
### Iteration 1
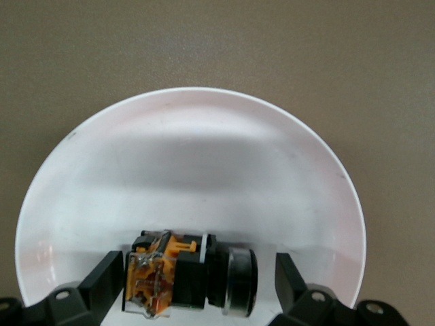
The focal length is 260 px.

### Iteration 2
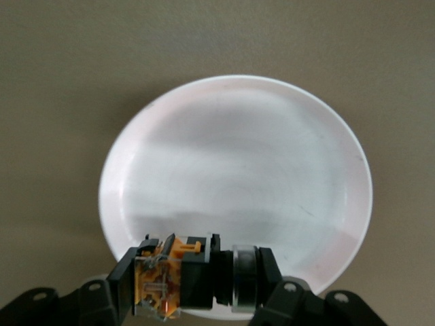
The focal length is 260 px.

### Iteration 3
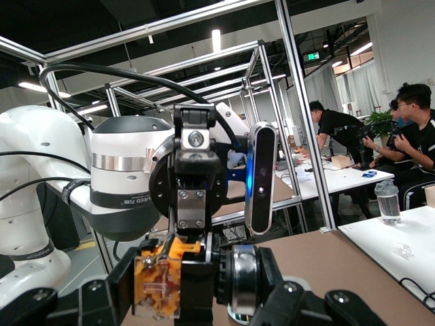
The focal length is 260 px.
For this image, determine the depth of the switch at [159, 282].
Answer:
13.1 centimetres
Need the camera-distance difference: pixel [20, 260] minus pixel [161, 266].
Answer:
53.2 centimetres
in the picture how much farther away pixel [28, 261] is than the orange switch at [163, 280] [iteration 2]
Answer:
8.5 centimetres
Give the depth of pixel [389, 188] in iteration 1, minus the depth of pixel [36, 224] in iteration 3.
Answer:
-49.2 centimetres
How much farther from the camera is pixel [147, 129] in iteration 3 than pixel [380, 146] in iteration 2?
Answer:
12.0 centimetres
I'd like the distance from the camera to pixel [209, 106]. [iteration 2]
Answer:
17.3 centimetres
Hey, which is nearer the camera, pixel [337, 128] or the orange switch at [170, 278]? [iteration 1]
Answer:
The orange switch at [170, 278]
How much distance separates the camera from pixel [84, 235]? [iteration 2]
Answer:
20.9 centimetres
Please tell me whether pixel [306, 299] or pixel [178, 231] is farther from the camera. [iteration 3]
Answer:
Pixel [178, 231]
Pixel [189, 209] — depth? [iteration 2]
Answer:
20.0 centimetres
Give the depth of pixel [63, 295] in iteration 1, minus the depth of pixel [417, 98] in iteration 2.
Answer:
-7.1 centimetres
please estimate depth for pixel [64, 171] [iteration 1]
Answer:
13.5 centimetres
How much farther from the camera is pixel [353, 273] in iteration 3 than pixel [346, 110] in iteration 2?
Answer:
76.4 centimetres
